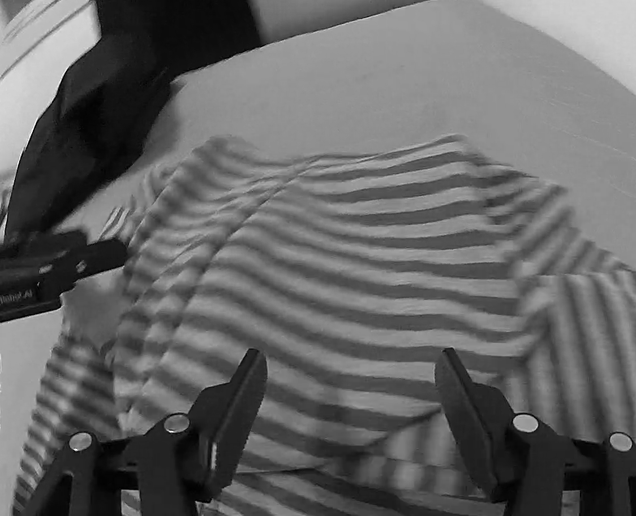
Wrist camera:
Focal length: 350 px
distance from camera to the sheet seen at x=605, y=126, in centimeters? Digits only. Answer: 25.5
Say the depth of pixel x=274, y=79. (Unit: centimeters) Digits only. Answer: 48.3
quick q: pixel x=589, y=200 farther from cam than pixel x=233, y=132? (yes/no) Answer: no
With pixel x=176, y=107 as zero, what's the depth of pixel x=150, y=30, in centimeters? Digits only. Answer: 14.7
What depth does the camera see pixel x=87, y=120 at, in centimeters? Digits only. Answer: 34.1
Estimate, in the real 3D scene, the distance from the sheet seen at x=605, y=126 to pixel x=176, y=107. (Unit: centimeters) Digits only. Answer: 61.8
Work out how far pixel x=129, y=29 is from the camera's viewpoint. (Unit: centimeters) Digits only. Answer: 64.9
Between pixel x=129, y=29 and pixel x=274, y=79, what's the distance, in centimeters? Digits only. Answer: 54.5
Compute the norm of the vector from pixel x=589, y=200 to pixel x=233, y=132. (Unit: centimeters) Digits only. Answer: 38.9
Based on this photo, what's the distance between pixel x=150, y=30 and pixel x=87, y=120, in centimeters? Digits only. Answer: 54.1
